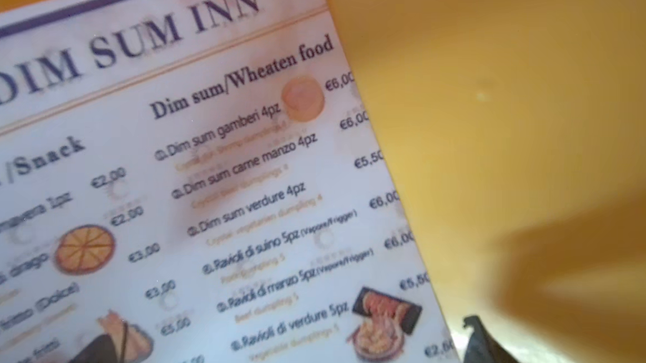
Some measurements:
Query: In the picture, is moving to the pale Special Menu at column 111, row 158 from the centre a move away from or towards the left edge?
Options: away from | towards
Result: towards
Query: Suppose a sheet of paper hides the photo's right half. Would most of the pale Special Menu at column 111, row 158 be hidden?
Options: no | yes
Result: no
